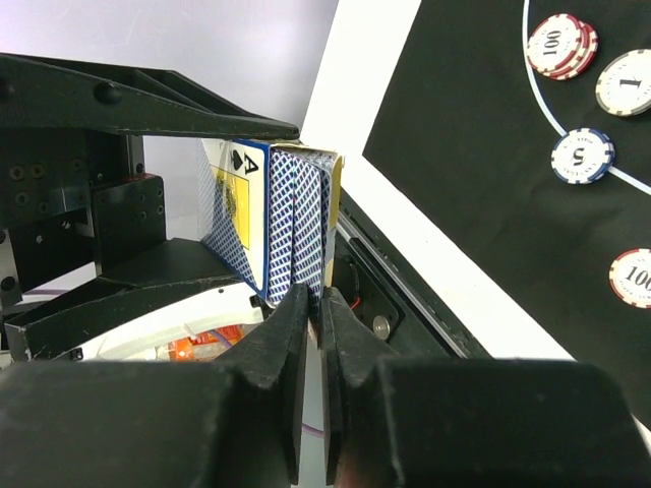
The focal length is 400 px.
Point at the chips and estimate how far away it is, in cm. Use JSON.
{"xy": [582, 154], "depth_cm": 28.8}
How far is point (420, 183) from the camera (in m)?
0.440
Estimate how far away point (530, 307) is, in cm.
33.8
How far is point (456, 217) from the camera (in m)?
0.401
